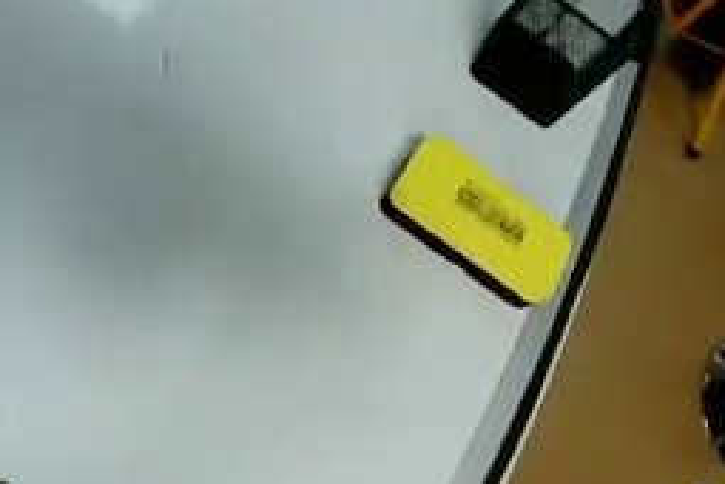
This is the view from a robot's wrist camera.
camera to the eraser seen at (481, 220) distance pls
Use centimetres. about 32.7 cm
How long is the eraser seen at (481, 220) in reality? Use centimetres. about 11.3 cm
